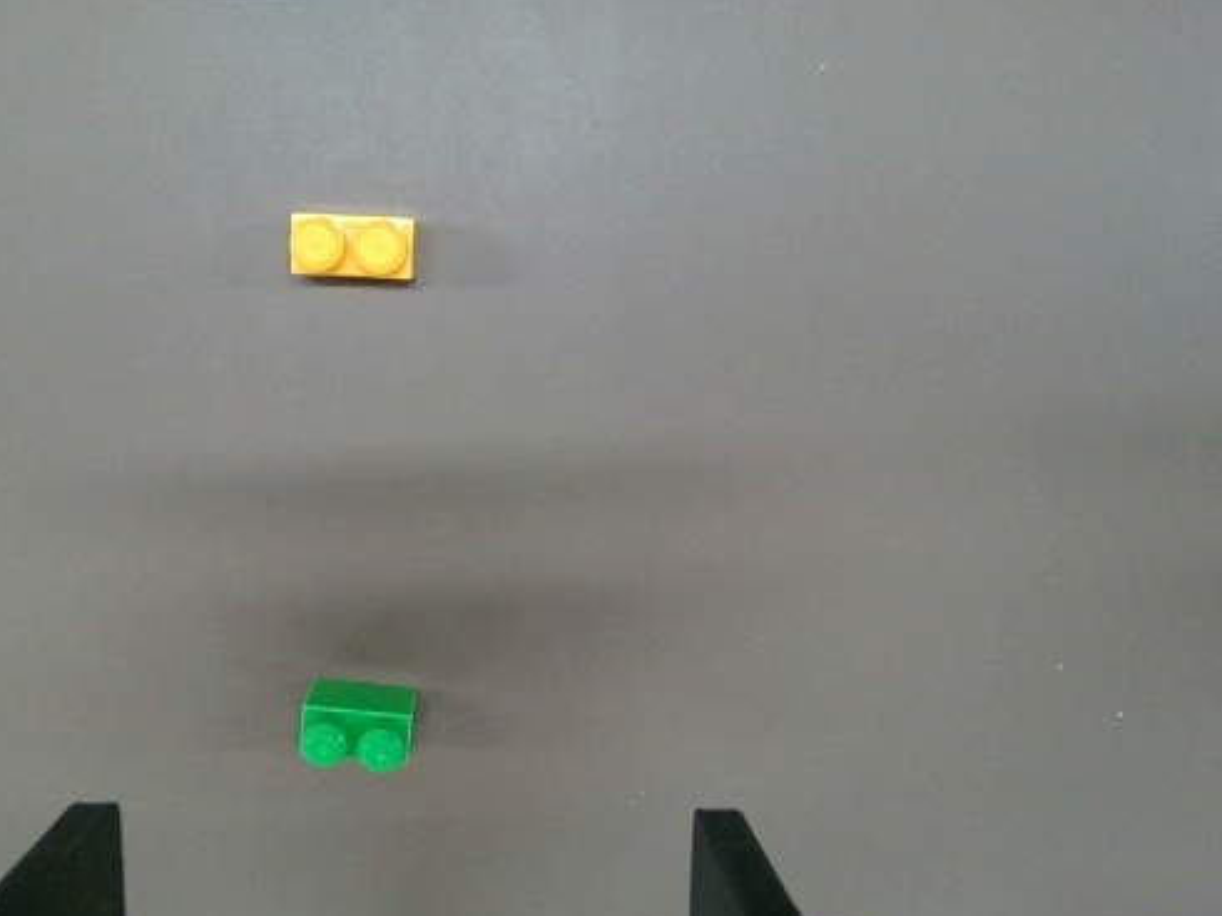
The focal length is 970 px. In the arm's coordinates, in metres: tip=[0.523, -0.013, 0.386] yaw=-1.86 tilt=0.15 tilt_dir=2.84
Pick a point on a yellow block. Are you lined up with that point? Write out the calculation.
Yellow block: at (329, 242)
Where the gripper would land: (455, 409)
Error right in the image ≈ -0.060 m
Error up in the image ≈ 0.095 m
Image right, in the arm's axes = (cos(yaw), sin(yaw)) = (cos(-1.86), sin(-1.86)) = (-0.285, -0.958)
Image up, in the arm's axes = (-sin(yaw), cos(yaw)) = (0.958, -0.285)
Move = error right * image right + error up * image up = -0.060 * (-0.285, -0.958) + 0.095 * (0.958, -0.285) = (0.108, 0.030) m
New position = tip + move = (0.523, -0.013) + (0.108, 0.030) = (0.631, 0.017) m
Length of the move = sqrt(0.108^2 + 0.030^2) = 0.112 m
Lined up (within 0.02 m)? 0.112 >= 0.02, so no
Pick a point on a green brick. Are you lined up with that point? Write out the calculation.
Green brick: at (362, 720)
Where the gripper would land: (455, 409)
Error right in the image ≈ -0.055 m
Error up in the image ≈ -0.169 m
Image right, in the arm's axes = (cos(yaw), sin(yaw)) = (cos(-1.86), sin(-1.86)) = (-0.285, -0.958)
Image up, in the arm's axes = (-sin(yaw), cos(yaw)) = (0.958, -0.285)
Move = error right * image right + error up * image up = -0.055 * (-0.285, -0.958) + (-0.169) * (0.958, -0.285) = (-0.146, 0.101) m
New position = tip + move = (0.523, -0.013) + (-0.146, 0.101) = (0.377, 0.088) m
Length of the move = sqrt((-0.146)^2 + 0.101^2) = 0.178 m
Lined up (within 0.02 m)? 0.178 >= 0.02, so no
